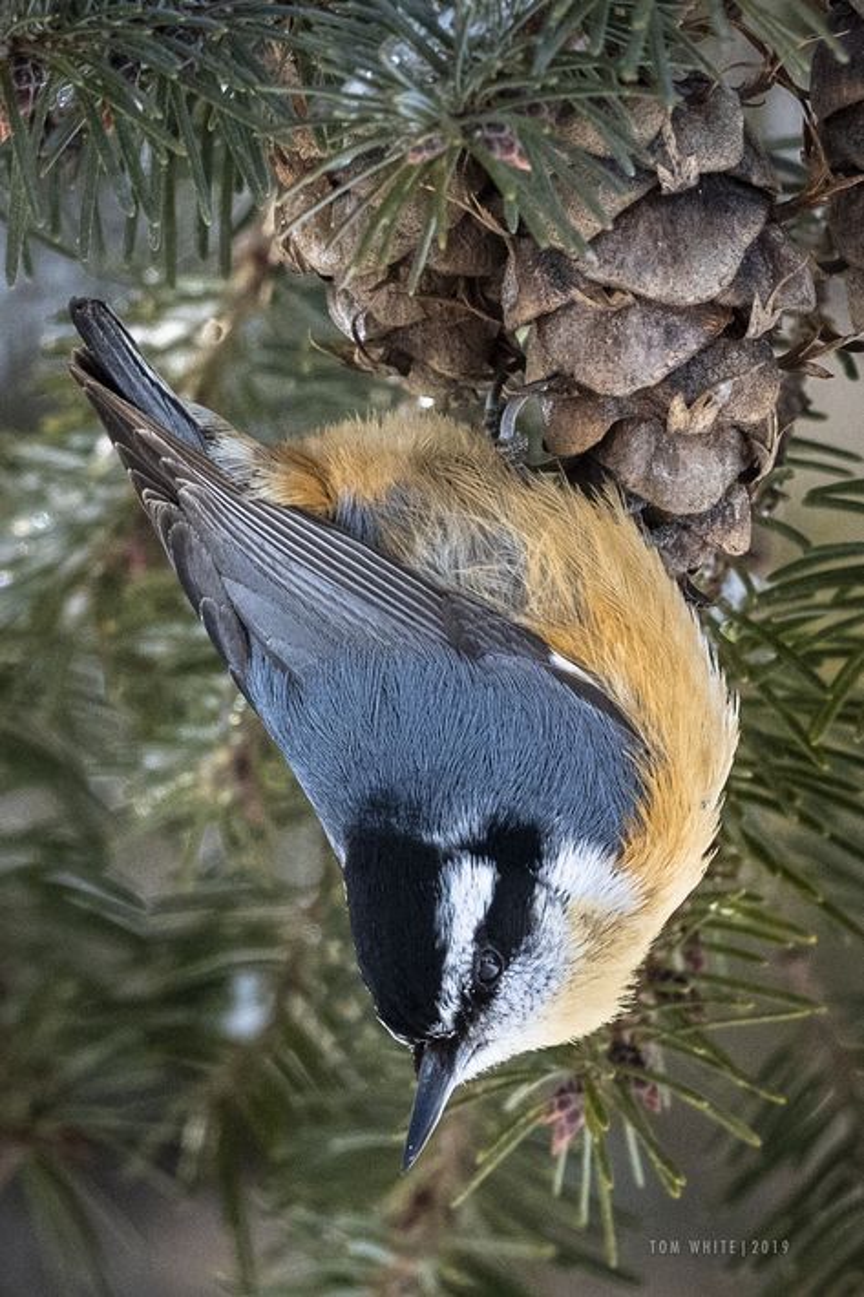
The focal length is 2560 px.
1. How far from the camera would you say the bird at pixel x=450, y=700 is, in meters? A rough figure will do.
0.29 meters
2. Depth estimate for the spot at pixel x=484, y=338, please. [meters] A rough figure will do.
0.26 meters
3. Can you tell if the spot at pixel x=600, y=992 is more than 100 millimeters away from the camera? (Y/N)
Y
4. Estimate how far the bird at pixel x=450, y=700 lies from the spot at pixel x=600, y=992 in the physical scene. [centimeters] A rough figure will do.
4 centimeters
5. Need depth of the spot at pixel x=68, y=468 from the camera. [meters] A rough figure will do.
0.33 meters
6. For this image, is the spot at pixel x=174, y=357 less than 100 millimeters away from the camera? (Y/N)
N
